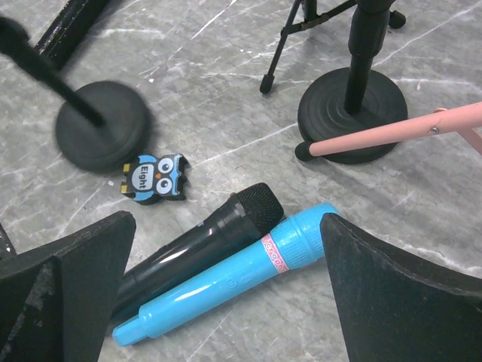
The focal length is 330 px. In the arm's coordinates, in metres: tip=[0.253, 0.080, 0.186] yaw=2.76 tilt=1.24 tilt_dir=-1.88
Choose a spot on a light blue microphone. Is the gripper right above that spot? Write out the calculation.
Light blue microphone: at (290, 248)
Spot straight below the gripper: (264, 259)
Offset right in the image ≈ 0.024 m
Offset up in the image ≈ 0.008 m
Image right, in the arm's axes = (cos(yaw), sin(yaw)) = (cos(2.76), sin(2.76)) = (-0.928, 0.372)
Image up, in the arm's axes = (-sin(yaw), cos(yaw)) = (-0.372, -0.928)
Move = offset right * image right + offset up * image up = 0.024 * (-0.928, 0.372) + 0.008 * (-0.372, -0.928) = (-0.025, 0.002) m
Target = tip + move = (0.253, 0.080) + (-0.025, 0.002) = (0.228, 0.082) m
Length of the move = sqrt((-0.025)^2 + 0.002^2) = 0.025 m
Lined up (within 0.02 m)? 0.025 >= 0.02, so no
